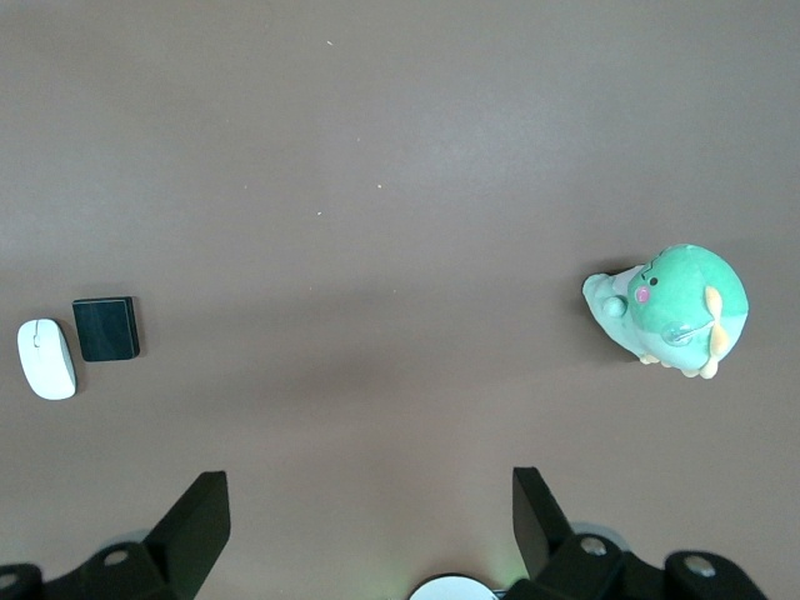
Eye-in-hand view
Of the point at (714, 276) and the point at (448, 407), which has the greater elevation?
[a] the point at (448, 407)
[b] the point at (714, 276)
b
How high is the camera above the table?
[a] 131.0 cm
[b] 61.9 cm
b
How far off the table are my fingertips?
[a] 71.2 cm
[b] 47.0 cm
b
